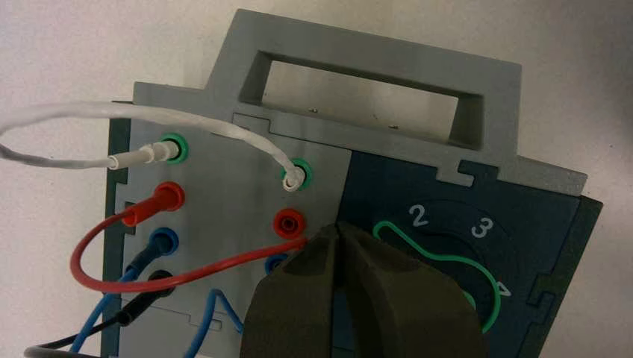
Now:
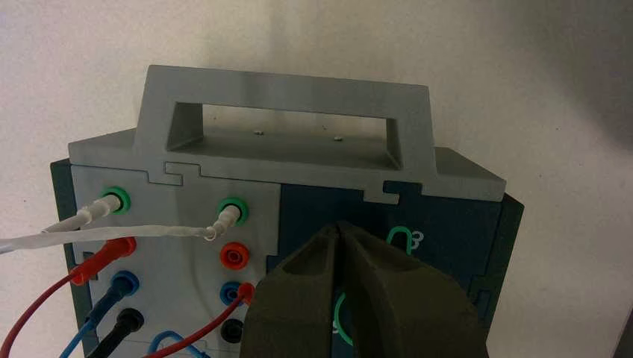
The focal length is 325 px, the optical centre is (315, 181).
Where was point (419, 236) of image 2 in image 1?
[488, 223]
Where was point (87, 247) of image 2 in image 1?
[132, 195]
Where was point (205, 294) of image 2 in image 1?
[248, 264]
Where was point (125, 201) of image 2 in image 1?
[184, 149]
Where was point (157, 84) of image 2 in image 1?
[243, 30]
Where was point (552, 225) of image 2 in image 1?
[594, 247]
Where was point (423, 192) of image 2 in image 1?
[499, 176]
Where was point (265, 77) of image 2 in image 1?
[356, 36]
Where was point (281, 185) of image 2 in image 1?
[352, 152]
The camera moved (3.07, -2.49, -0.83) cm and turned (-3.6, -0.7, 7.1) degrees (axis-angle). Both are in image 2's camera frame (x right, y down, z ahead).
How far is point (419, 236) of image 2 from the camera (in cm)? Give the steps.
Same point in image 1: (488, 223)
Lens distortion: small
With the camera's turn undone = (488, 223) rotated by (3.6, 0.7, -7.1) degrees = (495, 181)
Disparity in x = 495 - 419 = 76 px
Pixels from centre = 495 - 315 = 180 px
Depth = (focal length · move right - pixels from centre · move ahead) / disparity = (325 · 3.07 - 180 · (-0.83)) / 76 = (997.75 - (-149.4)) / 76 = 1147.15 / 76 = 15.1 cm
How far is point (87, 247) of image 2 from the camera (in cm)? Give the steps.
Same point in image 1: (132, 195)
Lens distortion: small
With the camera's turn undone = (132, 195) rotated by (3.6, 0.7, -7.1) degrees = (140, 197)
Disparity in x = 140 - 87 = 53 px
Pixels from centre = 140 - 315 = -175 px
Depth = (focal length · move right - pixels from centre · move ahead) / disparity = (325 · 3.07 - (-175) · (-0.83)) / 53 = (997.75 - 145.25) / 53 = 852.5 / 53 = 16.1 cm
